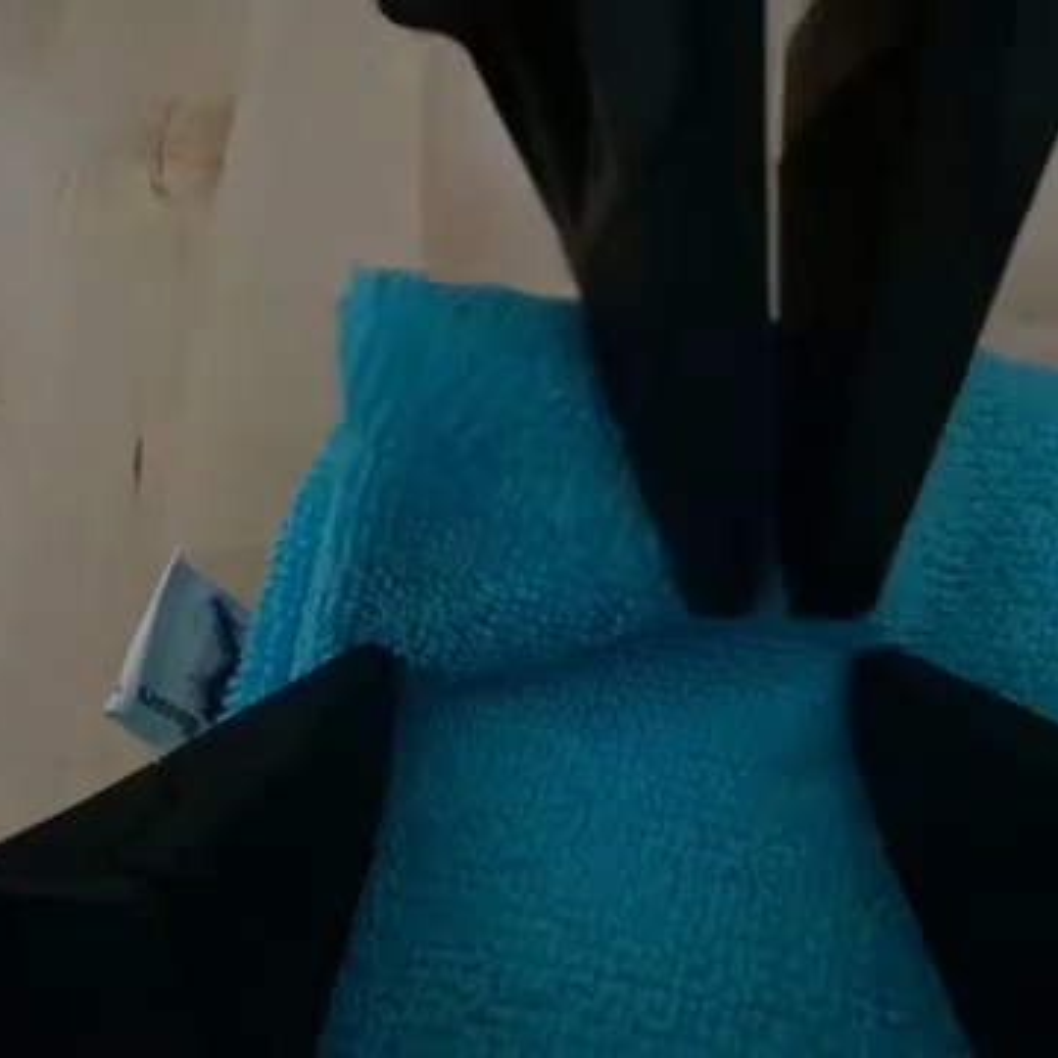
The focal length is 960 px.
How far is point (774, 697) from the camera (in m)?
0.102
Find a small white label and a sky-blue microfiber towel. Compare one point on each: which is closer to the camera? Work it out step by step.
Small white label: at (183, 650), depth ≈ 11.9 cm
Sky-blue microfiber towel: at (636, 900), depth ≈ 9.2 cm
Compare the depths: 9.2 < 11.9
Closer to the camera: sky-blue microfiber towel
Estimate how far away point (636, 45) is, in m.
0.068
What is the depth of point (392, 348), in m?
0.101
